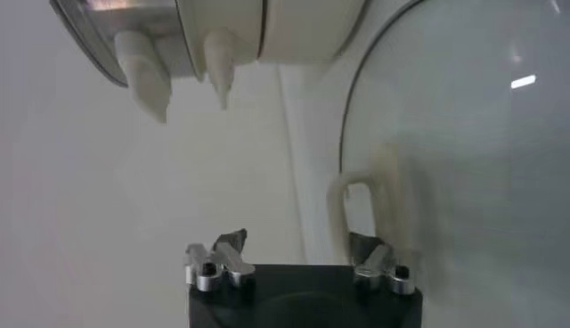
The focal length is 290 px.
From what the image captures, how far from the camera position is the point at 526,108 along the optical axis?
131 mm

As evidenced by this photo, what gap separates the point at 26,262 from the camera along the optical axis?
1.679 feet

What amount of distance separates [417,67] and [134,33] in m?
0.195

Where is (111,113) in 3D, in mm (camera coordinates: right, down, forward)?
(-326, -96, 543)

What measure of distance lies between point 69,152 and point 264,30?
486mm

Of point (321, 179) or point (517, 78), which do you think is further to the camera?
point (321, 179)

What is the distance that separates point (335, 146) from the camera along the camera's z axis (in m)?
0.359

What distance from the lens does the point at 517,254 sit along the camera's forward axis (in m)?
0.146

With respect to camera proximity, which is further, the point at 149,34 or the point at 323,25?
the point at 323,25

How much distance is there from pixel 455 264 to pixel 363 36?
19.3 cm

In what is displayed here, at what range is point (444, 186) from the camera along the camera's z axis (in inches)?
7.33

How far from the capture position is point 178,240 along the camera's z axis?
0.555 m

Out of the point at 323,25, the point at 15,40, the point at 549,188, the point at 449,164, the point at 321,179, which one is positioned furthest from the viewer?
the point at 15,40

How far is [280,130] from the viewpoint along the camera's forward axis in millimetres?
595

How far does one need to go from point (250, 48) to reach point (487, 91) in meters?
0.173

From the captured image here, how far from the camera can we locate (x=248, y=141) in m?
0.584

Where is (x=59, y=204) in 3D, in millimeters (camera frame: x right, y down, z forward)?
(-410, 71, 523)

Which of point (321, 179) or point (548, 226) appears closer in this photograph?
point (548, 226)

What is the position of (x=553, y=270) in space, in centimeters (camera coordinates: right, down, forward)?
(12.1, 4.8, 13.2)

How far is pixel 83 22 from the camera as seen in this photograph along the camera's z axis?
18.9 cm

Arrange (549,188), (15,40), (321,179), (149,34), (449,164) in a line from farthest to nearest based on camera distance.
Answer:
(15,40) > (321,179) > (149,34) > (449,164) > (549,188)

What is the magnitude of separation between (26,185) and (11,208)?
45mm

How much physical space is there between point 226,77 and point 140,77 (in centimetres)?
6.2
